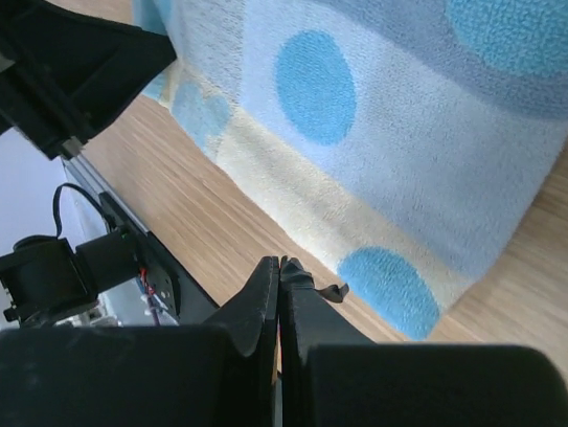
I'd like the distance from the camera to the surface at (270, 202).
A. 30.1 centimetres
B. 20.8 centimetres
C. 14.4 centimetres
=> B
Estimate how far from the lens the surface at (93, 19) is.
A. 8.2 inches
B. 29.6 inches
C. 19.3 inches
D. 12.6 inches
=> A
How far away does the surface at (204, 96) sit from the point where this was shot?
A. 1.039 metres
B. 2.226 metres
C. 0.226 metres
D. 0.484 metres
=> C
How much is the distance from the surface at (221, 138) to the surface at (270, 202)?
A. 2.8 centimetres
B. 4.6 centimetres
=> B
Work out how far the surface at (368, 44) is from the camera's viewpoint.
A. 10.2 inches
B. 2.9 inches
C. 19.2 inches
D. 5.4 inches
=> D
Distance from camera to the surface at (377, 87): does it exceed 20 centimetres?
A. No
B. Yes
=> A
